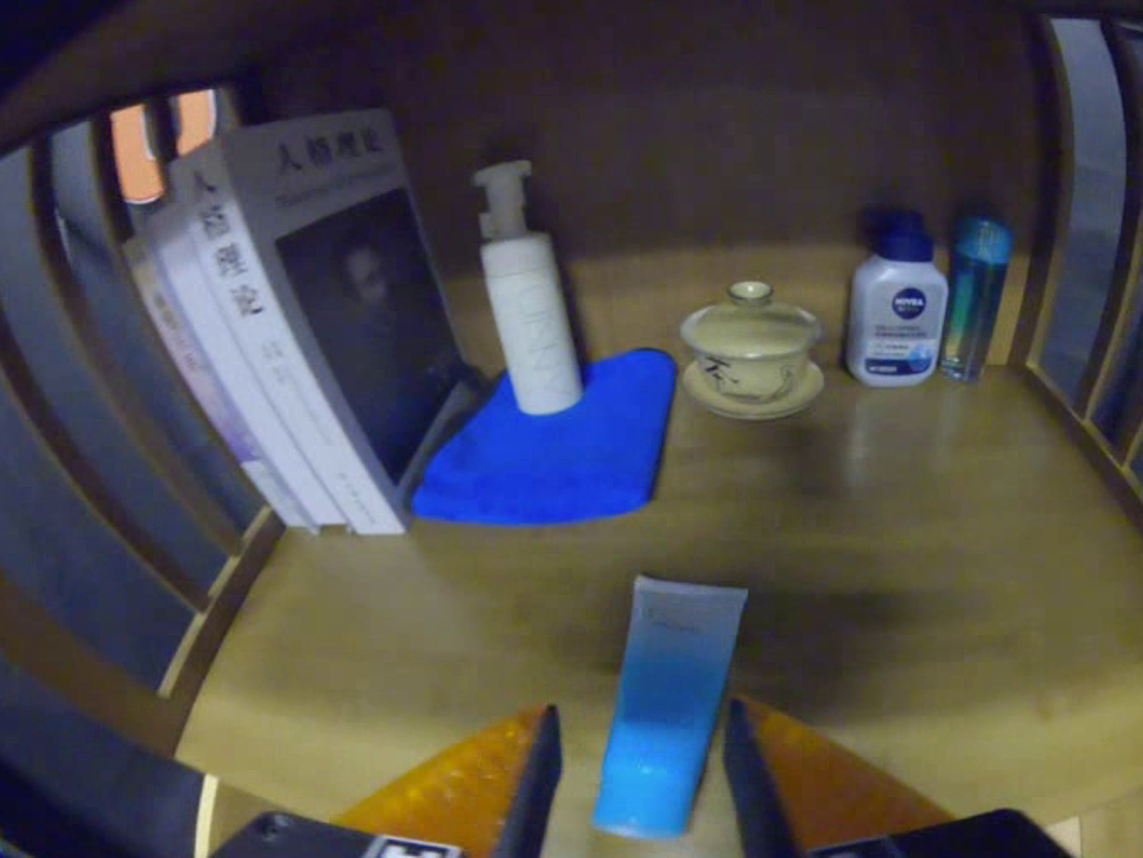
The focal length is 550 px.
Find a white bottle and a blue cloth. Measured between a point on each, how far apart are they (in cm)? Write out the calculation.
White bottle: pixel (899, 286), depth ~ 28.2 cm
Blue cloth: pixel (530, 467), depth ~ 28.9 cm
Difference across the image ~ 24.9 cm
Depth difference = 28.9 - 28.2 = 0.7 cm
Total distance = sqrt(difference across the image**2 + depth difference**2) = sqrt(24.9**2 + 0.7**2) = 24.9 cm
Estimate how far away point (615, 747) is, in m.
0.156
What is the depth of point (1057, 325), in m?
0.282
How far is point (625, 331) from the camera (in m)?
0.364
